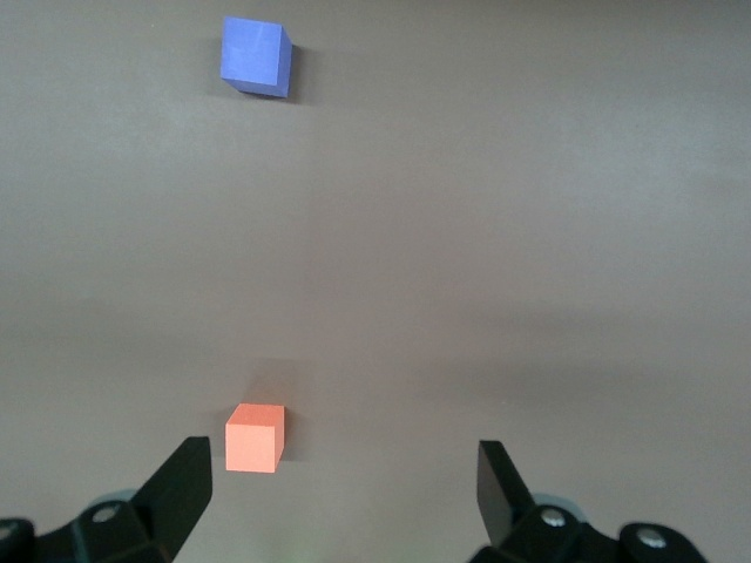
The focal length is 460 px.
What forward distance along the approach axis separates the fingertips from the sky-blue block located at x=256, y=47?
Approx. 0.337 meters.
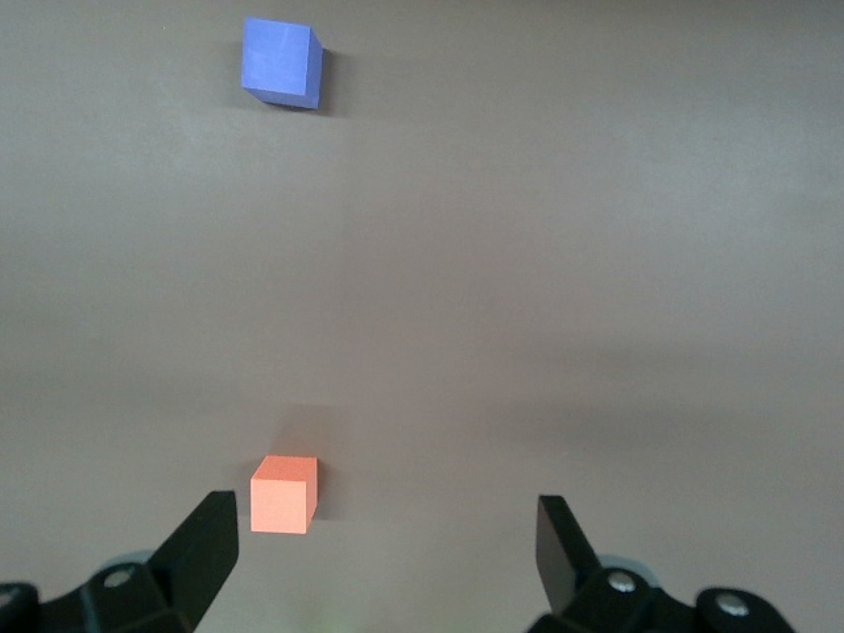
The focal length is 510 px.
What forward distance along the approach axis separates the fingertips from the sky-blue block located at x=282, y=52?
Approx. 0.332 meters.
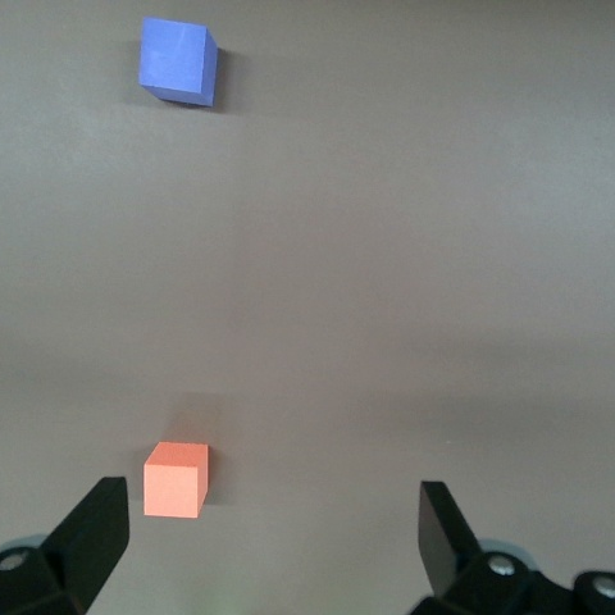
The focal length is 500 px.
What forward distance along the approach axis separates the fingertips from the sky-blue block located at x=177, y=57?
Approx. 0.335 meters.
